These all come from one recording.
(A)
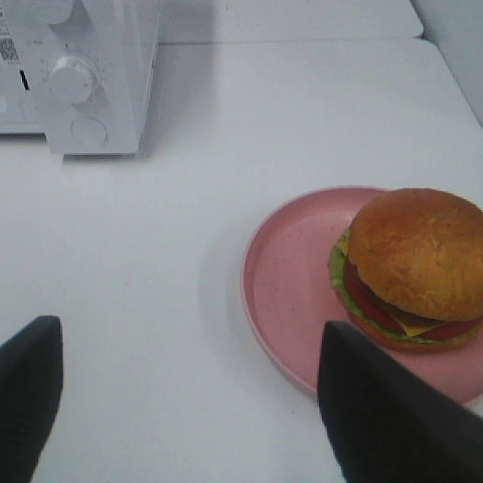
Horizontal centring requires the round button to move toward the right.
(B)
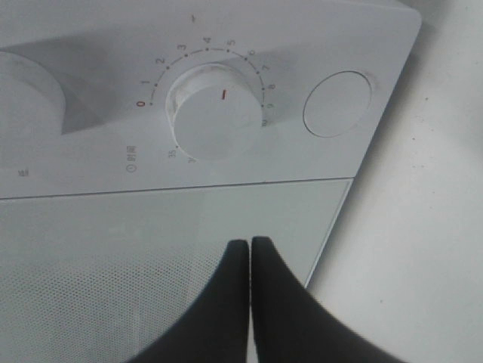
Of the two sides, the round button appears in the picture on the right.
